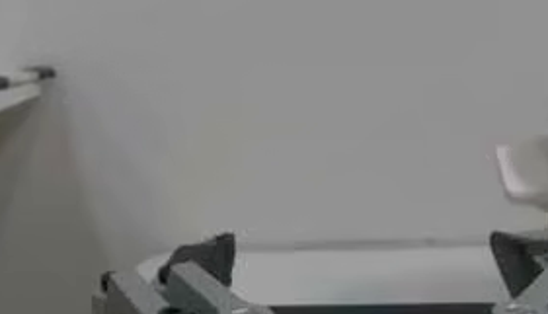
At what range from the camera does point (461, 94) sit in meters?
0.657

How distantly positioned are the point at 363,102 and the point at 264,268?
20.5cm

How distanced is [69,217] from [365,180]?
0.351m

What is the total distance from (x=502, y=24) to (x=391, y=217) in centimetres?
24.0

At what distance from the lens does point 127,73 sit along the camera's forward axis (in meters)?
0.720

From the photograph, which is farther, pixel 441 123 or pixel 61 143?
pixel 61 143

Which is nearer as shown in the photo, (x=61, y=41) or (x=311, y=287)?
(x=311, y=287)

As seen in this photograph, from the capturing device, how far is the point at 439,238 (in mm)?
705

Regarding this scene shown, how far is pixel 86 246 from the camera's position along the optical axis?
0.791 m

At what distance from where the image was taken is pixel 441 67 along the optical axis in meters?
0.653

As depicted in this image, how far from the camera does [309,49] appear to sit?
26.54 inches

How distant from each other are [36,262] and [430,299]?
1.562ft

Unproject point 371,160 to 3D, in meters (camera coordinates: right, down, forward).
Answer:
(0.107, 0.004, 0.696)

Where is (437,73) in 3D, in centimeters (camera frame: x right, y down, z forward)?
(17.2, -8.8, 65.5)

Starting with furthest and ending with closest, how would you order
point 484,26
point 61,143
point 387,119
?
point 61,143, point 387,119, point 484,26

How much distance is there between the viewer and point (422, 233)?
2.322ft

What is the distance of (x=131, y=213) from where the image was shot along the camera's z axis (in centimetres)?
76.7

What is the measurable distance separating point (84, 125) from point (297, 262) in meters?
0.285

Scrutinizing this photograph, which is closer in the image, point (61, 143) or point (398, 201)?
point (398, 201)

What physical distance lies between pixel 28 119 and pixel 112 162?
0.356ft

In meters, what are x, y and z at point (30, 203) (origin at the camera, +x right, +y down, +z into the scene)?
(-0.284, 0.053, 0.788)

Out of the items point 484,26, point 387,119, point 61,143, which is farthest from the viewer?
point 61,143

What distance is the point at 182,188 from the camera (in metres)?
0.747
